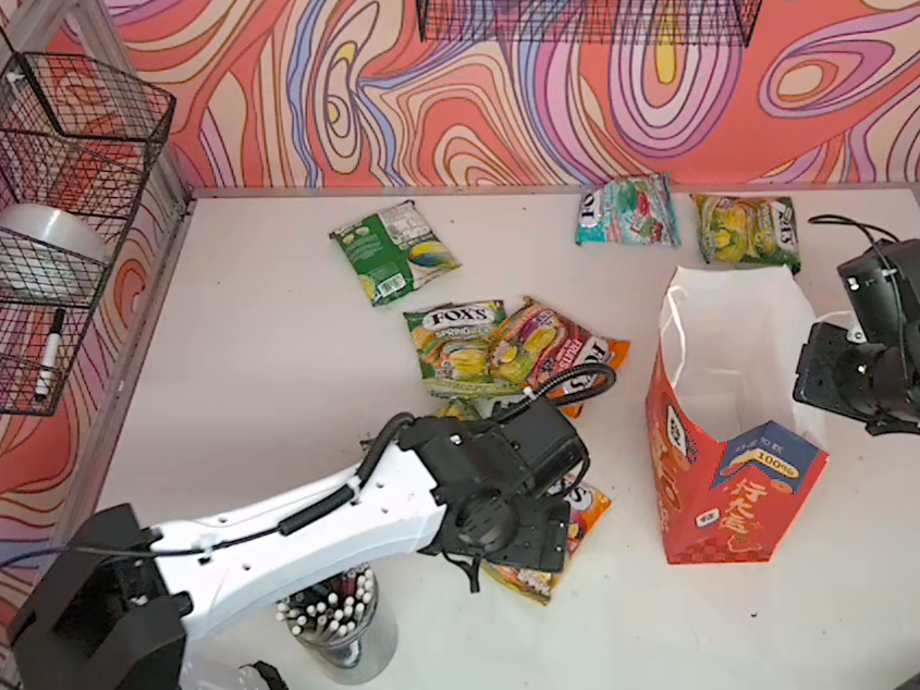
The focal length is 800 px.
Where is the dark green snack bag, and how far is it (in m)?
(391, 250), 1.133 m
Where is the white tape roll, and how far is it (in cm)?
(56, 228), 75.1 cm
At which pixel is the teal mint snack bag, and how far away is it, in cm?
(622, 212), 116.9 cm
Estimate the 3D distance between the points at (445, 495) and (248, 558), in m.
0.134
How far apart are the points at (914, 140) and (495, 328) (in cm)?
71.9
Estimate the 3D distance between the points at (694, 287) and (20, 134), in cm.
66.0
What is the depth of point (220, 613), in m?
0.445
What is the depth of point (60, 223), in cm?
75.1
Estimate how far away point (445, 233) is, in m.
1.169
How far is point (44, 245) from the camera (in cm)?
70.6
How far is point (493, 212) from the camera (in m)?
1.215
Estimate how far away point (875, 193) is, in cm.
126.8
